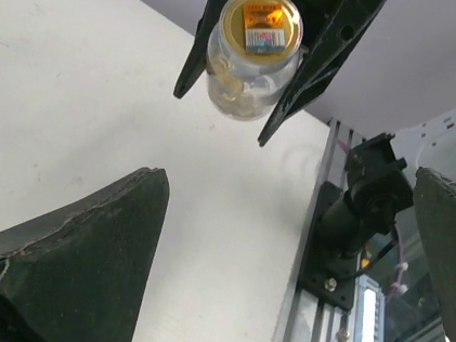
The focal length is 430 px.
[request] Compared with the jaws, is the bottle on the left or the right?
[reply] Left.
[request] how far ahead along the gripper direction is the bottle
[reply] 0.074 meters.
